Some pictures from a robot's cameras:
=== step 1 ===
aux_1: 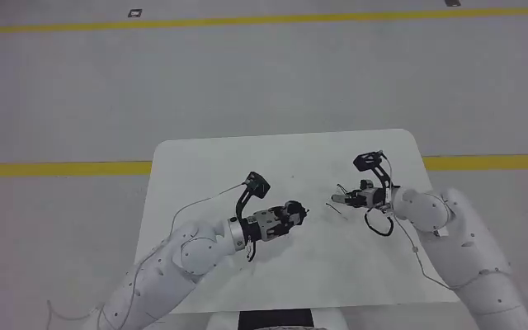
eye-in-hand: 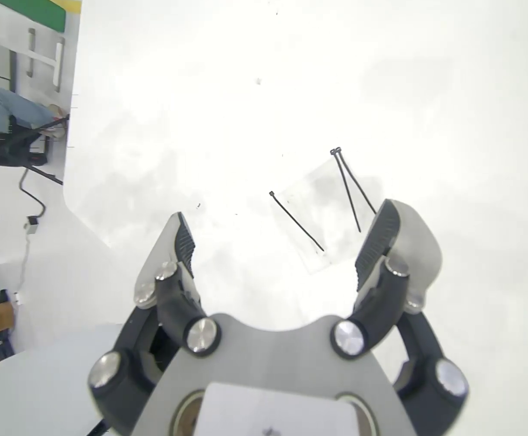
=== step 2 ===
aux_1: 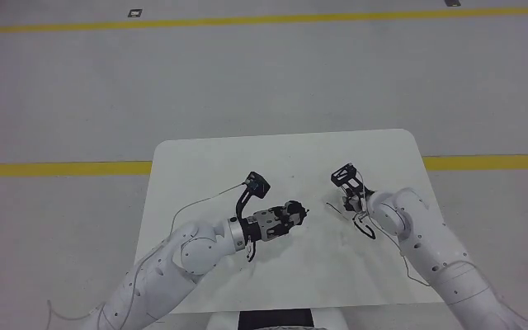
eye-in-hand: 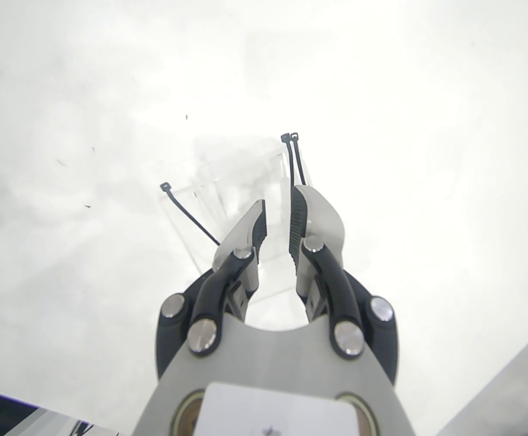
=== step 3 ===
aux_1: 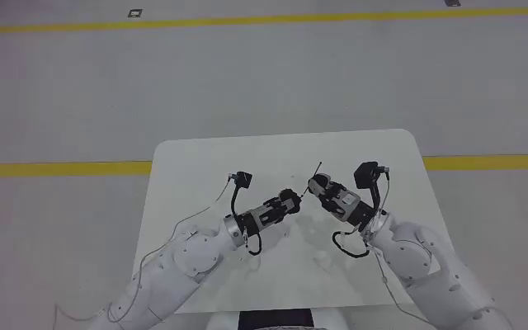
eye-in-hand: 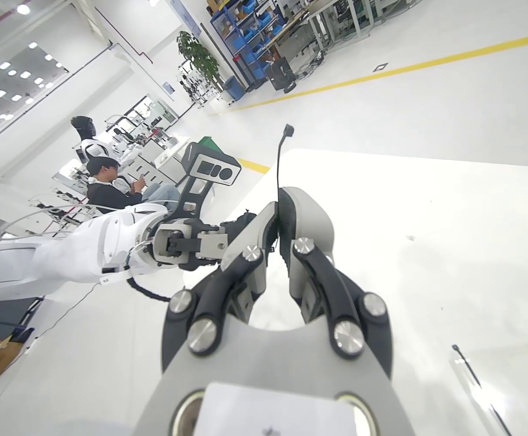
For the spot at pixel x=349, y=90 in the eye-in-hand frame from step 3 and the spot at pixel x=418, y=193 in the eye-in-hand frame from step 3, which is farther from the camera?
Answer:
the spot at pixel x=349, y=90 in the eye-in-hand frame from step 3
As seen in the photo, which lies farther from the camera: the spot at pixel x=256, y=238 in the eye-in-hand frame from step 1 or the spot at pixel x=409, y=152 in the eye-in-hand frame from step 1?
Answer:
the spot at pixel x=256, y=238 in the eye-in-hand frame from step 1
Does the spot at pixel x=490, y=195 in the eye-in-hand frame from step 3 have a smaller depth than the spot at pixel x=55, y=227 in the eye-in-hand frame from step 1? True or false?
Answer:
true
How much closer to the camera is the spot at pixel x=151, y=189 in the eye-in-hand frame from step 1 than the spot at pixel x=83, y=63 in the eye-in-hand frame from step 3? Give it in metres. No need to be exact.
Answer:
4.23m
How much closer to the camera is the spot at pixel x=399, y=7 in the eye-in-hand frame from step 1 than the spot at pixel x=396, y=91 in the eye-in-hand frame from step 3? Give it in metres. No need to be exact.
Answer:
1.37m
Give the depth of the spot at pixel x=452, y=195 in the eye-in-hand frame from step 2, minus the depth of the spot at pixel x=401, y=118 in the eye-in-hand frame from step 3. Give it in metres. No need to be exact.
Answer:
-1.17m
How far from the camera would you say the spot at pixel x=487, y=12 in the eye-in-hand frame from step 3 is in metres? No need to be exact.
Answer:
around 1.33m
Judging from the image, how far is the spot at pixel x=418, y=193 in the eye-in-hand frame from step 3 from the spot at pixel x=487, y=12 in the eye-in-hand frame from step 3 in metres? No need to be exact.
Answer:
around 2.58m
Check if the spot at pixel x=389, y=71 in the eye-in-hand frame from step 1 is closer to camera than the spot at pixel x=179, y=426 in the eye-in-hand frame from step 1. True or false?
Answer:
false
